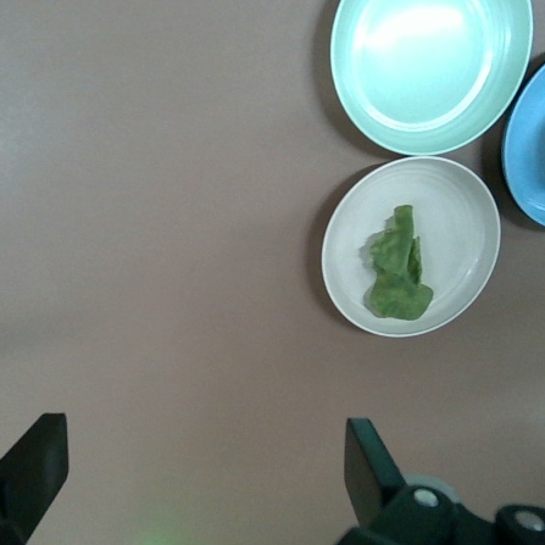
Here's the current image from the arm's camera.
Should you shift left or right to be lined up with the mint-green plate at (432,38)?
right
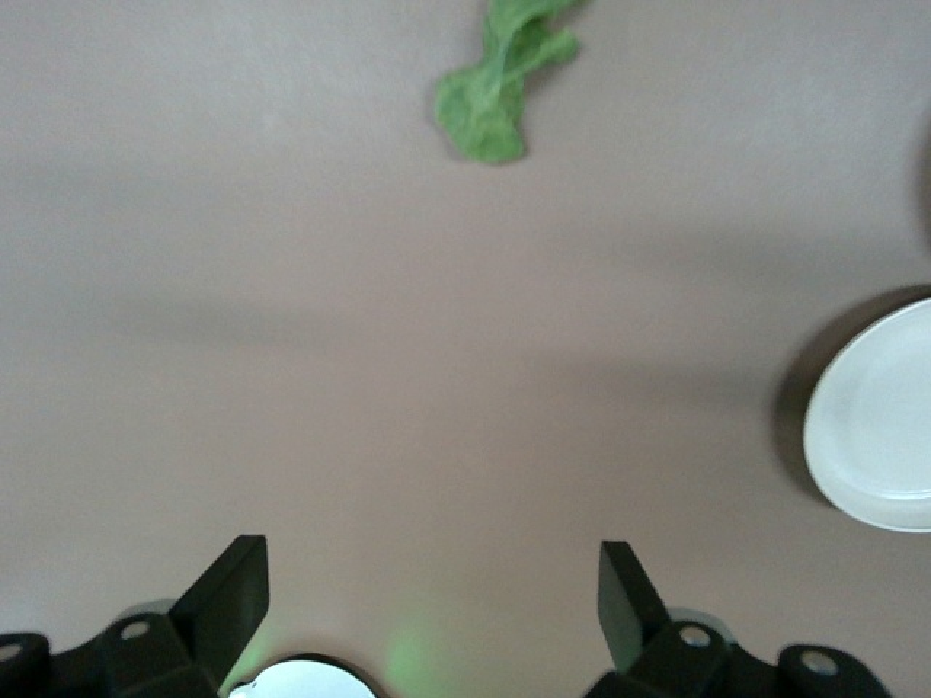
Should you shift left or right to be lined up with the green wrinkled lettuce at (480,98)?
right
